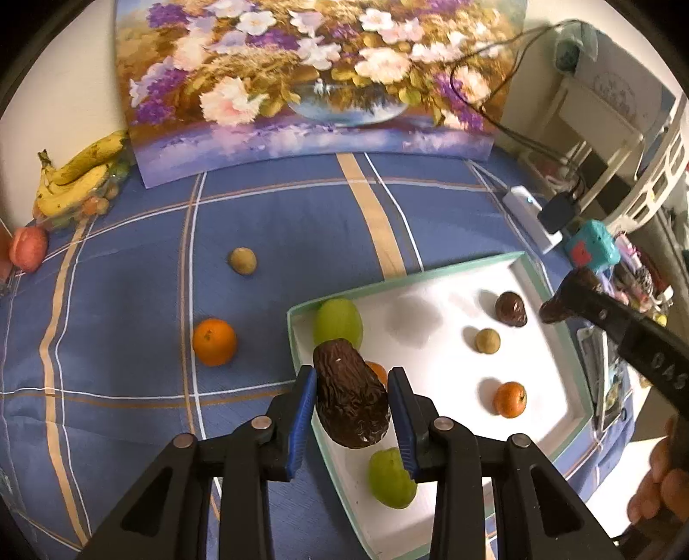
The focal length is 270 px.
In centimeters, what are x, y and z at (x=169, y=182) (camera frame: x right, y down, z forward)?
(-25.4, -17.1, 28.4)

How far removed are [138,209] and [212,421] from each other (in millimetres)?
291

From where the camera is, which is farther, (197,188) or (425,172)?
(425,172)

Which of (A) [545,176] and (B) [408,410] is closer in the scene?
(B) [408,410]

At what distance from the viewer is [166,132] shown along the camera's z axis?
0.229m

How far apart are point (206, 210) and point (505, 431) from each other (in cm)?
40.3

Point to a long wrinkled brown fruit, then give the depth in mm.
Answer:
(351, 399), 105 mm

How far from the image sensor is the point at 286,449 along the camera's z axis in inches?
2.60

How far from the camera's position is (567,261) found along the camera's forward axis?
32.7 cm

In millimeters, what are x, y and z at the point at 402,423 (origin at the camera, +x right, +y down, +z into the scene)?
(18, 40, 80)

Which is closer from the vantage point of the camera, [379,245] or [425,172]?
[379,245]

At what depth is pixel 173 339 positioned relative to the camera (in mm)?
203

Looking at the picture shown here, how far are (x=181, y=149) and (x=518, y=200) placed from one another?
49.8cm

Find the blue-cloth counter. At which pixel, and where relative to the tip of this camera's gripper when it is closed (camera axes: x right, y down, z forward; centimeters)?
(280, 241), offset (-6.9, -9.7, 12.7)

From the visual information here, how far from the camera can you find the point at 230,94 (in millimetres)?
224

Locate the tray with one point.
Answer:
(579, 424)

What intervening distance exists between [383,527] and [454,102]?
531mm

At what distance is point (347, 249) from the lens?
0.862ft

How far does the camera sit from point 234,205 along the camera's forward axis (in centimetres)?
27.3

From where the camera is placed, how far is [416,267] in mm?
269
